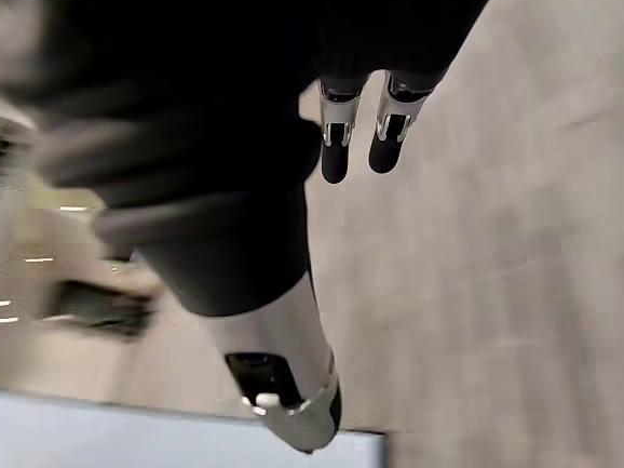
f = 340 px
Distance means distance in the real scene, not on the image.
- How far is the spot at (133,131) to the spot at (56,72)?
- approx 1.7 centimeters
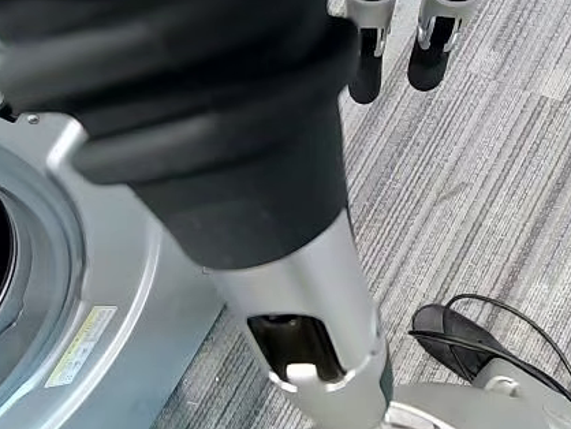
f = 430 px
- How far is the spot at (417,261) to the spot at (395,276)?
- approx 3.8 centimeters
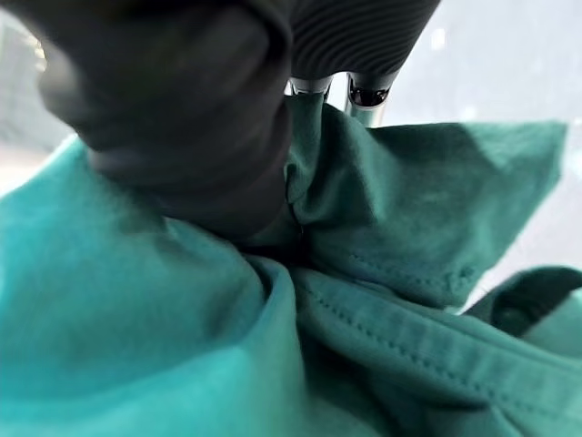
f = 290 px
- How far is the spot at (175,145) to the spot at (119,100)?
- approx 1.5 centimeters
